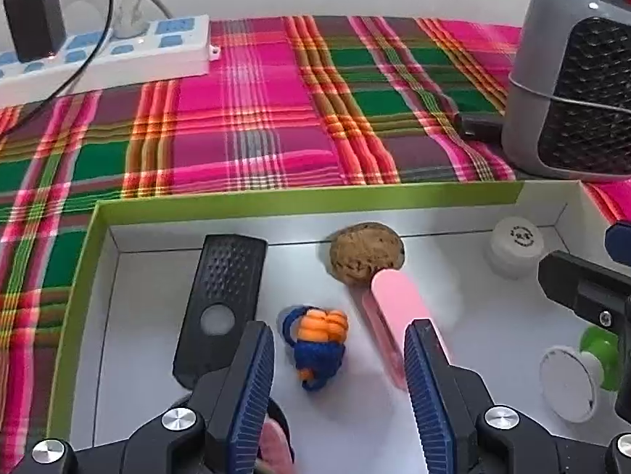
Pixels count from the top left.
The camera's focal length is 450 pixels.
Where, left or right, would the white cap near column 517, row 241 be in a left-right mirrored copy of the picture?

Left

Poking the white cap near column 517, row 241 so it moves toward the image's vertical centre line: left or right side?

Right

